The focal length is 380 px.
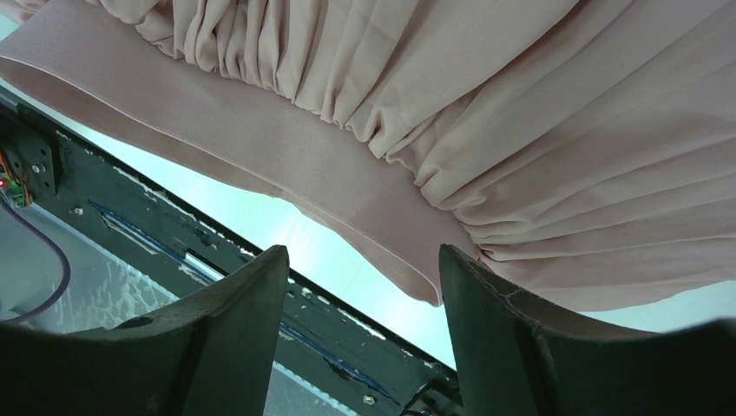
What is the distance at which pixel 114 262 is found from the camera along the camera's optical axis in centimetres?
41.5

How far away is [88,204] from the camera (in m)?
0.378

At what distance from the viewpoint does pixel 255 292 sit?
10.4 centimetres

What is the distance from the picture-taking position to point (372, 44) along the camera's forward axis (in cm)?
15.5

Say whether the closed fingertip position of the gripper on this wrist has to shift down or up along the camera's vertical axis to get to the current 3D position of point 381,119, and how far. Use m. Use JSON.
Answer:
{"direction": "up", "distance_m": 0.059}

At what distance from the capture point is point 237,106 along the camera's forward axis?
0.189 metres

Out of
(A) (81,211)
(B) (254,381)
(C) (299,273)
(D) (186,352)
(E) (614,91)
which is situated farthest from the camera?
(A) (81,211)

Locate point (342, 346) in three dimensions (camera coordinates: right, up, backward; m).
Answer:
(-0.022, -0.125, -0.342)

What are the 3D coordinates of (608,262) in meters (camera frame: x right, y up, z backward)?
(0.120, -0.026, -0.184)

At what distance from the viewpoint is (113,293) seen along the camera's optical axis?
0.444 m

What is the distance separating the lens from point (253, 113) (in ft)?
0.626

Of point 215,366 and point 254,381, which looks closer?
point 215,366

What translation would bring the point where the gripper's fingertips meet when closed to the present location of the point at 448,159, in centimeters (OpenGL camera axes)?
(4.0, 4.0, -2.4)

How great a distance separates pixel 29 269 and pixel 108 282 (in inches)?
6.21

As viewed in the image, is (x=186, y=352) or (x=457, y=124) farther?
(x=457, y=124)

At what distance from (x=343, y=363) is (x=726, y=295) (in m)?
0.281

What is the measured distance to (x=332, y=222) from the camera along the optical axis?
9.74 inches

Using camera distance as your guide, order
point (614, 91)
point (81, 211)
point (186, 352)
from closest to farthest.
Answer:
1. point (186, 352)
2. point (614, 91)
3. point (81, 211)

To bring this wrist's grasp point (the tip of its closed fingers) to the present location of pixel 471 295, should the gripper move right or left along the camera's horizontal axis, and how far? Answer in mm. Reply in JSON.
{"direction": "right", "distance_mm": 31}

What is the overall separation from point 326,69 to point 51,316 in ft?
2.000

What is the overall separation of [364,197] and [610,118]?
116 mm

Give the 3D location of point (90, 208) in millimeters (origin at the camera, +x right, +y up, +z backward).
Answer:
(-283, 1, -383)

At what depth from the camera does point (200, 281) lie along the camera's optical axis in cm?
36.8

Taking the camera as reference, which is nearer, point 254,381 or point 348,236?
point 254,381

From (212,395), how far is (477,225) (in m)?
0.147

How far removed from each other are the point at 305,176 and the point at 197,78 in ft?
0.237

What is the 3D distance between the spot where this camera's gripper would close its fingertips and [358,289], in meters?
0.162
